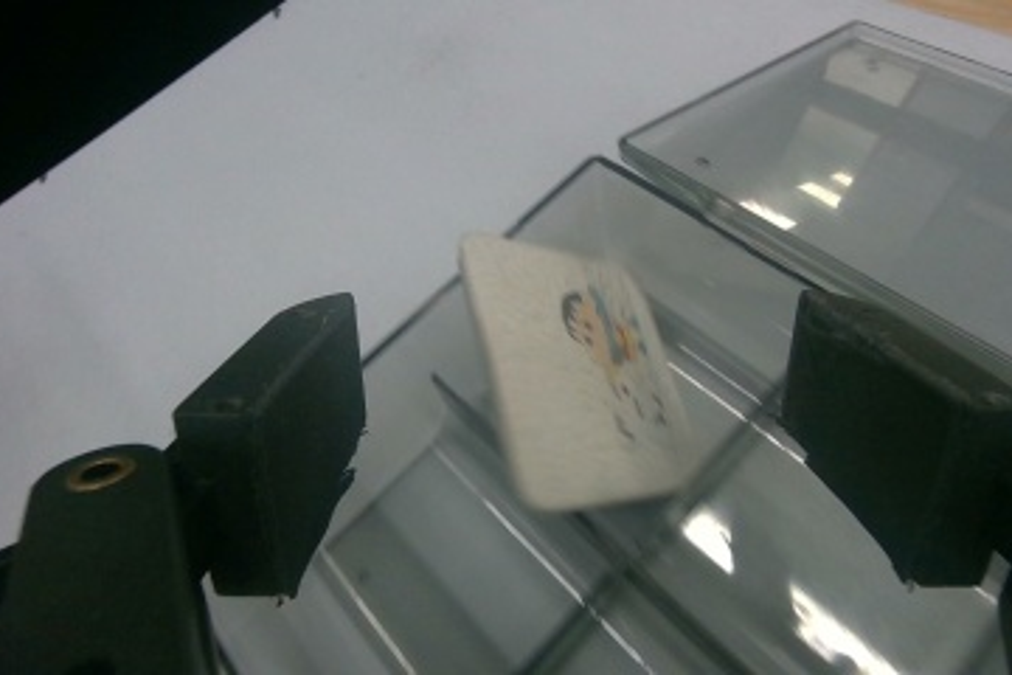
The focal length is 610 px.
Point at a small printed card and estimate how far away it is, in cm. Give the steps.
Position in the image: (594, 437)
Opposite edges: (551, 252), (610, 501)
Size in the image = √((610 − 551)² + (501 − 252)²) = 256 px
Real size ≈ 5.6 cm
Depth = focal length × real size / size in the image = 610 × 5.6 / 256 = 13.3 cm
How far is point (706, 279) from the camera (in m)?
0.17
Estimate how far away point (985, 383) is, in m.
0.07
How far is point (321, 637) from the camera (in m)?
0.14
